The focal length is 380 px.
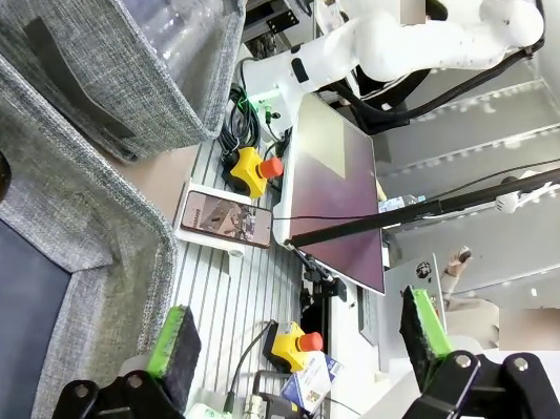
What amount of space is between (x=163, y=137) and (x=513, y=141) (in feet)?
11.190

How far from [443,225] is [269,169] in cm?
262.9

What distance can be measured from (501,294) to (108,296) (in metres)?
2.842

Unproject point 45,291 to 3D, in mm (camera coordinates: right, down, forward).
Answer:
(-166, 58, 231)

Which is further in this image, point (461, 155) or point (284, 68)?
point (461, 155)

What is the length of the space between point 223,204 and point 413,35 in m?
0.539

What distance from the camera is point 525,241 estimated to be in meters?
2.493

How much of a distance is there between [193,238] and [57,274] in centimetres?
34.1

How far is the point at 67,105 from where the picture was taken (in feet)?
0.854

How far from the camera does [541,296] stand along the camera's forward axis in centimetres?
224.6

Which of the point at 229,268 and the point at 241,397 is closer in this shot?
the point at 241,397

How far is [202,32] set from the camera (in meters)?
0.462

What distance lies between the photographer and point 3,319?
19.6cm

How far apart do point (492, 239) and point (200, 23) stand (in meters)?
2.864

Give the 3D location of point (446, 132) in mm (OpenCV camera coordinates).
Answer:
(1566, -721, 3310)

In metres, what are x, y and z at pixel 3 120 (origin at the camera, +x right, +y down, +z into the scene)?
(-0.176, -0.057, 0.193)

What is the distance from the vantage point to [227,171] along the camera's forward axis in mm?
749

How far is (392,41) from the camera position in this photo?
2.395 ft

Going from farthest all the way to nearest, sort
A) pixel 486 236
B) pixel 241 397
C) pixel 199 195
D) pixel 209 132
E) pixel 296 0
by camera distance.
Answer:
1. pixel 486 236
2. pixel 296 0
3. pixel 199 195
4. pixel 241 397
5. pixel 209 132

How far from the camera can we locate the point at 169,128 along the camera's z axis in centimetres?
29.1

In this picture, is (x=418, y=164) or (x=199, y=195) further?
(x=418, y=164)

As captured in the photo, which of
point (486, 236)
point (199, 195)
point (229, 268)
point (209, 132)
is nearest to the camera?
point (209, 132)

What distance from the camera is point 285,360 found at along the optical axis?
2.370 ft
